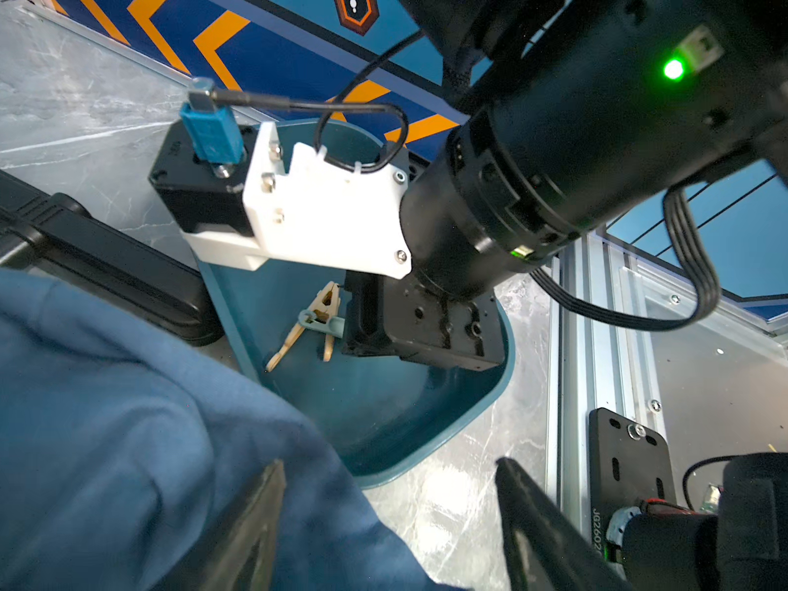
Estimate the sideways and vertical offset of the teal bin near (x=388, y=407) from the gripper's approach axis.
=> Left 0.004 metres; down 0.094 metres
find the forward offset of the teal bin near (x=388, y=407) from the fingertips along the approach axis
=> 0.119 metres
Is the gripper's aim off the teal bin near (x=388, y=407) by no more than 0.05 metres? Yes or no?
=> No
